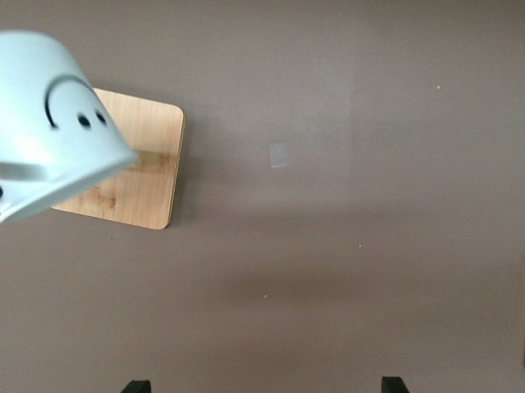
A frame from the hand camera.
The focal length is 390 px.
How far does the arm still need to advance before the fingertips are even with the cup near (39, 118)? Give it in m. 0.067 metres.
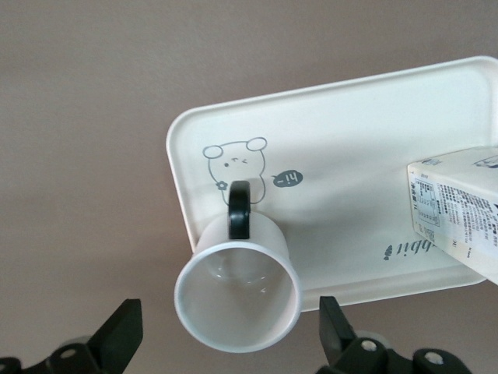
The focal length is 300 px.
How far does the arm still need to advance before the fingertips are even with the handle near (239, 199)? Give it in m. 0.065 metres.
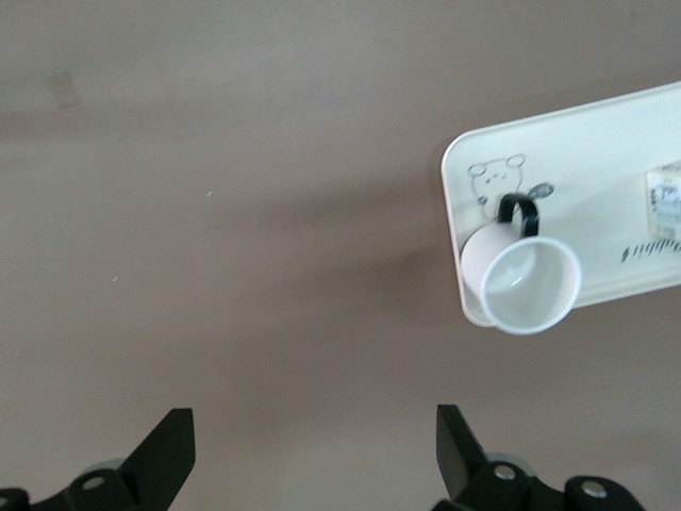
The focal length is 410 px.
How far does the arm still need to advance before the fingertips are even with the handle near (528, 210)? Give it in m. 0.215 metres.
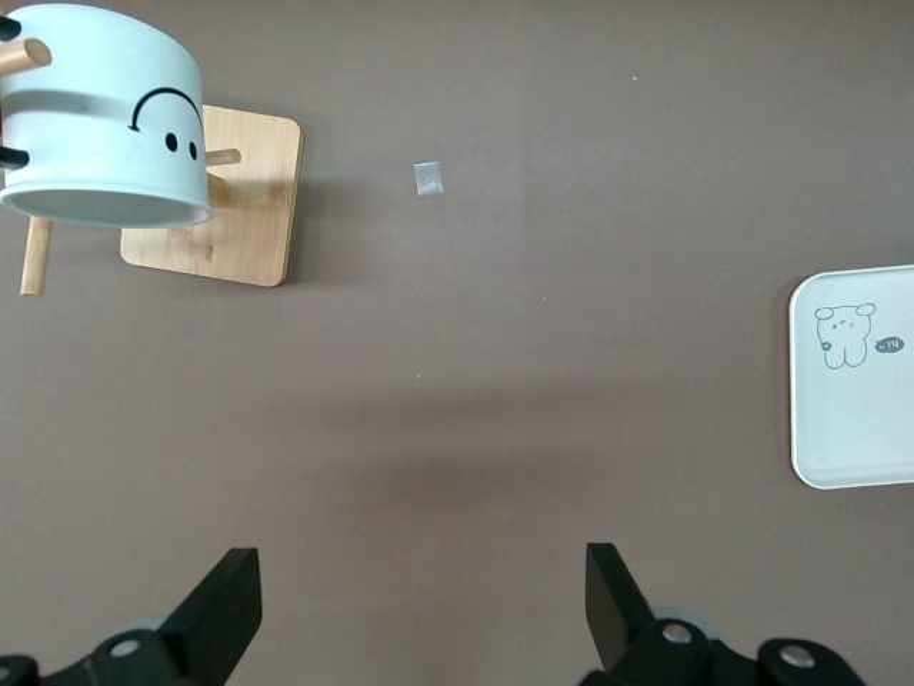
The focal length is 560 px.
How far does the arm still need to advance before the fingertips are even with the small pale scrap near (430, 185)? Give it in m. 0.385 metres.
